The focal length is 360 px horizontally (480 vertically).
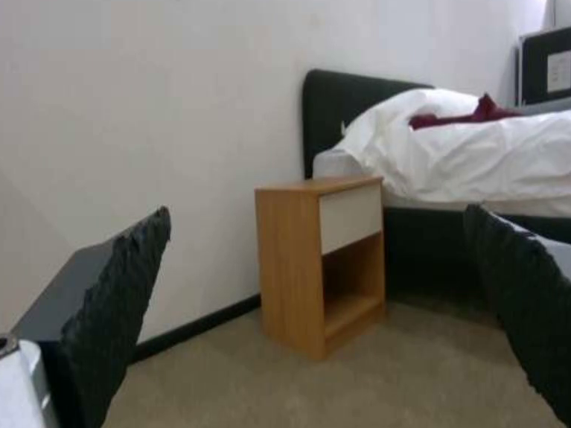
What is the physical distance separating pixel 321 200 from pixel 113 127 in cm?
73.8

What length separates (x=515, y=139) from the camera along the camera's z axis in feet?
3.85

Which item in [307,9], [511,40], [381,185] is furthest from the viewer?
[511,40]

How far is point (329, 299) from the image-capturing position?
1495mm

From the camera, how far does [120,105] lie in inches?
50.21

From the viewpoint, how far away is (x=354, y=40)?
2.09 metres

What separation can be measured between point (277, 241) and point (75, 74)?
30.76 inches

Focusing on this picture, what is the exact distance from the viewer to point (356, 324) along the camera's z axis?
4.468 feet

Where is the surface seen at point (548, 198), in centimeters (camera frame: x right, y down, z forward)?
(80.5, -3.6, 109.9)

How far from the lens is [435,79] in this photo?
8.947ft

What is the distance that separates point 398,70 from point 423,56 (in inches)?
13.91

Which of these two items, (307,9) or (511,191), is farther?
(307,9)

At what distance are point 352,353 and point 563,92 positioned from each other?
366.2cm

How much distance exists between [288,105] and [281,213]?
2.065ft

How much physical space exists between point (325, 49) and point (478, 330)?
1.26m

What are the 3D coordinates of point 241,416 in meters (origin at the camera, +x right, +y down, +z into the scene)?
(-0.122, 0.424, 1.009)

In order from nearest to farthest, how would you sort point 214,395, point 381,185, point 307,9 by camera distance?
point 214,395, point 381,185, point 307,9

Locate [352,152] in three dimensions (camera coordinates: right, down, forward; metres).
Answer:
(0.279, -0.192, 1.516)

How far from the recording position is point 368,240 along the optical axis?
1484 millimetres

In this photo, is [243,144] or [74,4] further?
[243,144]

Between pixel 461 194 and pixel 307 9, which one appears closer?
pixel 461 194

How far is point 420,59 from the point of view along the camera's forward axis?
101.11 inches

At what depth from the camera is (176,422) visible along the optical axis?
101.4cm
